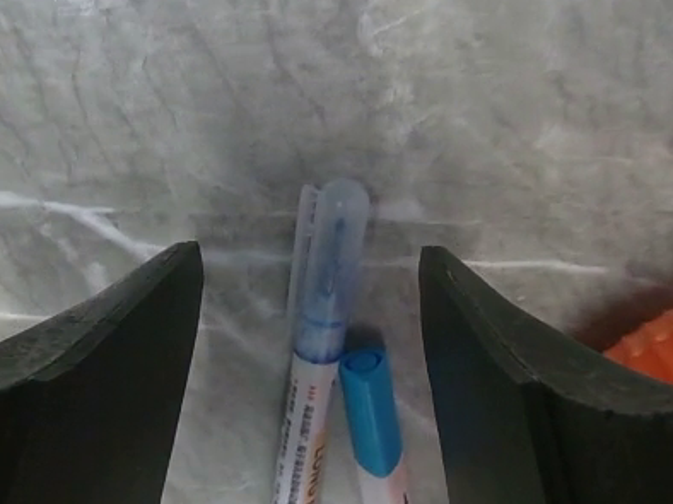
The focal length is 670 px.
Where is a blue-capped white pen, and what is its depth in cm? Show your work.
Position in the image: (364, 368)
Opposite edges: (359, 474), (403, 467)
Size in pixels = √((403 − 359)² + (474 − 467)²) = 45 px
Real size ≈ 1.1 cm
Distance = focal length × real size / size in pixels = 670 × 1.1 / 45 = 16.4 cm
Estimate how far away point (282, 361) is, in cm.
16.9
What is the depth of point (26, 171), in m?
0.15
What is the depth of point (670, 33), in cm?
14.7
